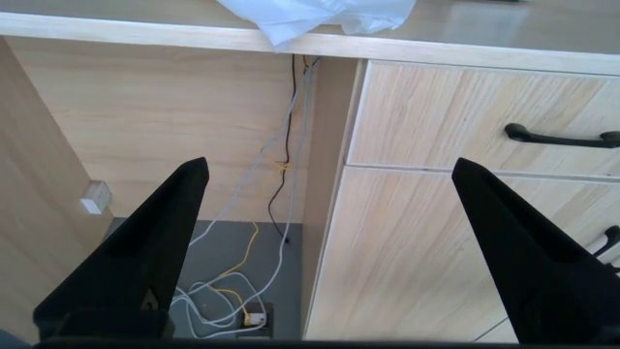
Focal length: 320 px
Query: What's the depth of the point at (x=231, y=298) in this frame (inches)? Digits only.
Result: 44.7
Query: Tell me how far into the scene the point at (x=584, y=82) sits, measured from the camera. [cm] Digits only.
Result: 31.4
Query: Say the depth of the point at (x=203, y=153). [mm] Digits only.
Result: 1062
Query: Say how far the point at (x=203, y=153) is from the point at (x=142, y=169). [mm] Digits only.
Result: 246
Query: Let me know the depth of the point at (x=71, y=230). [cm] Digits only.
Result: 105.5
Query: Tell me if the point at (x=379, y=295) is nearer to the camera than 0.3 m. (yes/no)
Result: No.
